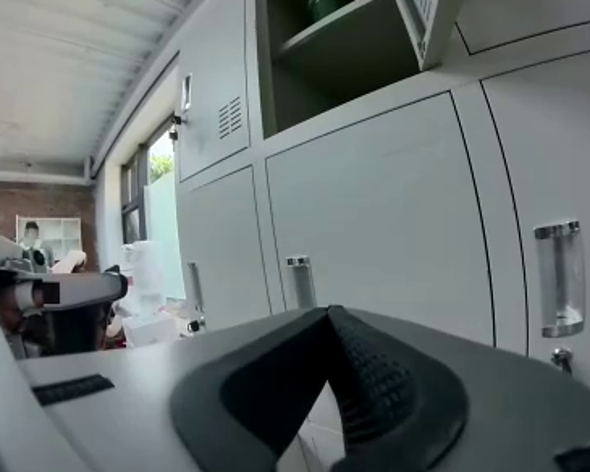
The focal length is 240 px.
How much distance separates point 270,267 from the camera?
0.365 meters

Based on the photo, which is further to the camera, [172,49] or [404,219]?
[172,49]

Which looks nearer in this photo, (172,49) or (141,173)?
(172,49)

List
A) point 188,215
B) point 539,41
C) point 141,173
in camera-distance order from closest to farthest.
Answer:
point 539,41 → point 188,215 → point 141,173

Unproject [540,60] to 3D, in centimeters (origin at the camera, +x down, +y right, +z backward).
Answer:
(-15.1, 22.3, -11.8)

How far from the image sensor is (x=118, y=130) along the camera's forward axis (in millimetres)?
2465

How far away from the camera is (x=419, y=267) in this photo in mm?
229

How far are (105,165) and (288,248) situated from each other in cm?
411.2

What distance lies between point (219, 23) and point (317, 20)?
0.771 feet

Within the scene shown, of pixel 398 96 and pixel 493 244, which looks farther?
pixel 398 96

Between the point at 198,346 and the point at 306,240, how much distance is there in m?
0.246

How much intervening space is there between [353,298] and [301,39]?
1.420ft

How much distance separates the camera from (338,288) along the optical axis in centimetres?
29.4

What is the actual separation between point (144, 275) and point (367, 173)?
5.287 ft

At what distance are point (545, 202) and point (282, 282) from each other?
32.3 cm

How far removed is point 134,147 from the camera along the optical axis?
9.425 feet

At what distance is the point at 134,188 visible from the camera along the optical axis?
309.3 cm

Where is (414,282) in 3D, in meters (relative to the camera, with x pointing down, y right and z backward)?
(0.051, 0.120, -0.234)

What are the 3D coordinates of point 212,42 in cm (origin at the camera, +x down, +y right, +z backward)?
(-42.1, -20.2, -43.8)

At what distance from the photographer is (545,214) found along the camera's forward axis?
5.77 inches

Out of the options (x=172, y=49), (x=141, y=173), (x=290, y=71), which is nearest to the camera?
(x=290, y=71)

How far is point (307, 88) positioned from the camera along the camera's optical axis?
1.398 ft

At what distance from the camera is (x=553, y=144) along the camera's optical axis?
13.1cm
